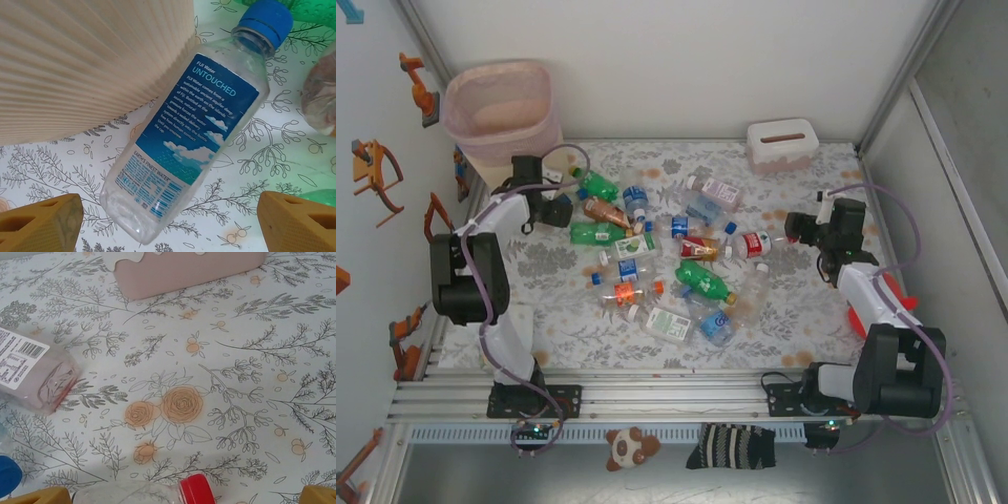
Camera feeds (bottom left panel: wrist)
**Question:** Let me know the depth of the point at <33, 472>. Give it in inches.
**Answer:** 10.2 inches

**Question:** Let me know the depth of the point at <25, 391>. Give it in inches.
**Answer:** 10.2 inches

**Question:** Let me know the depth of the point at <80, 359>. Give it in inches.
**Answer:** 12.6 inches

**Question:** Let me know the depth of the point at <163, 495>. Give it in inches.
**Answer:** 8.3 inches

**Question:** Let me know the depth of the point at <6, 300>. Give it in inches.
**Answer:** 15.8 inches

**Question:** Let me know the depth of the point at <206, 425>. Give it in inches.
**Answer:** 9.9 inches

